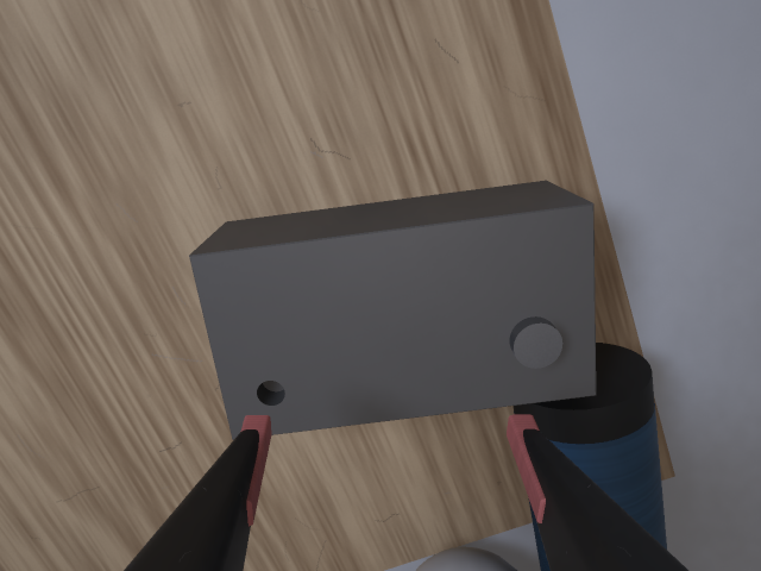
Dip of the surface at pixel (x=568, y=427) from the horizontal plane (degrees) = 27
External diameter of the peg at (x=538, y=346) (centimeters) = 1.7
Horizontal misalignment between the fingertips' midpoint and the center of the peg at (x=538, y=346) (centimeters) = 5.3
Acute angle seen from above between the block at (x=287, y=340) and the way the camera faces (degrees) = 87
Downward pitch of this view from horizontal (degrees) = 72
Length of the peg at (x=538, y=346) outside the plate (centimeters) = 0.6
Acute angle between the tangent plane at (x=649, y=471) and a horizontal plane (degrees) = 39
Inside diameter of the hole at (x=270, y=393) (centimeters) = 1.0
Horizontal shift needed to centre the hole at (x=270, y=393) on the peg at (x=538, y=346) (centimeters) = 9.7
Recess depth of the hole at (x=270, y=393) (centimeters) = 1.1
